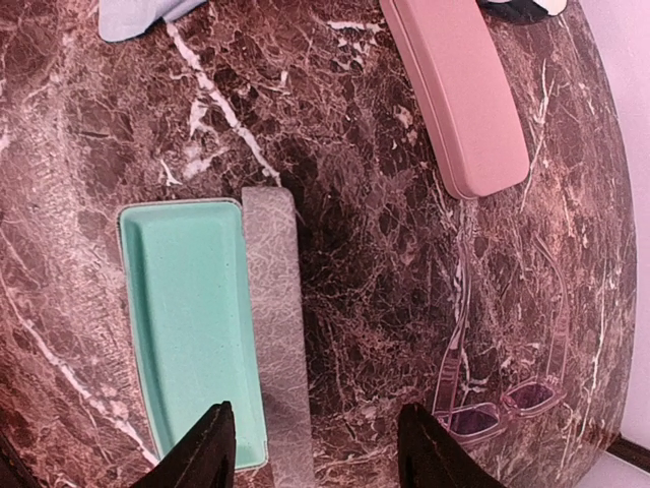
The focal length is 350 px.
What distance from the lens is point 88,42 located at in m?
0.149

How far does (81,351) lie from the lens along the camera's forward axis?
16.1 centimetres

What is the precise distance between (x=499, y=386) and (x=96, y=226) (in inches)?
12.95

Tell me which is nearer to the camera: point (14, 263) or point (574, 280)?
point (14, 263)

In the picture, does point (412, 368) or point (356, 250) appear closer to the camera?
point (356, 250)

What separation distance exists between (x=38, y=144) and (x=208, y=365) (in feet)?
0.526

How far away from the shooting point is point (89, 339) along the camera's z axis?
0.163 meters

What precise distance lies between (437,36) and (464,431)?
0.309 meters

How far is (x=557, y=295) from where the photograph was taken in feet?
0.928

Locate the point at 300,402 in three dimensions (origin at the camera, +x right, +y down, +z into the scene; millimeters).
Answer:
(-5, 55, 115)

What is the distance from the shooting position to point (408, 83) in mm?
215

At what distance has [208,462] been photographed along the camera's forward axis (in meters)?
0.071

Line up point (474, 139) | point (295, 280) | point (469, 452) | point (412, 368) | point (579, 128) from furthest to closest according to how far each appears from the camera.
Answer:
point (579, 128) → point (469, 452) → point (412, 368) → point (474, 139) → point (295, 280)

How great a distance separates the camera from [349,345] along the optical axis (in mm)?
213

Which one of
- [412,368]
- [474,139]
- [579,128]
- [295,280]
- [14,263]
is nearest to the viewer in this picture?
[295,280]

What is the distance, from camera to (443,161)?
0.215m

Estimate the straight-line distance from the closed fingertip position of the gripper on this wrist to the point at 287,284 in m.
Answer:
0.044

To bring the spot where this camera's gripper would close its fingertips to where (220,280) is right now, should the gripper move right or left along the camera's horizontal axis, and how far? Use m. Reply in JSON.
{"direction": "left", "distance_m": 0.052}

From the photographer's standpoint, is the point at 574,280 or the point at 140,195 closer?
the point at 140,195

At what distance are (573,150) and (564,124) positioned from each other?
2.9cm

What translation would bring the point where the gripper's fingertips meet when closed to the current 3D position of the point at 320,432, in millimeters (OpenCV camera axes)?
(3, 74, 118)

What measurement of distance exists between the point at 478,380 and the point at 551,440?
212mm

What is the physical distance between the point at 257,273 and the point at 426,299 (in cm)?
15.6

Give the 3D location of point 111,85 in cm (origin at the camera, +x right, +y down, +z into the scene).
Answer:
(-11.4, -8.9, 15.8)

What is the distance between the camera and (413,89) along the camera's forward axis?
8.35 inches

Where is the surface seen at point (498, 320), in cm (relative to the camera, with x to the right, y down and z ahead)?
(15.0, 6.2, 25.5)

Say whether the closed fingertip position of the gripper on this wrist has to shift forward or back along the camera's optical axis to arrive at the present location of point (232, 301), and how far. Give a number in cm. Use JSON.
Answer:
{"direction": "forward", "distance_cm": 9.3}
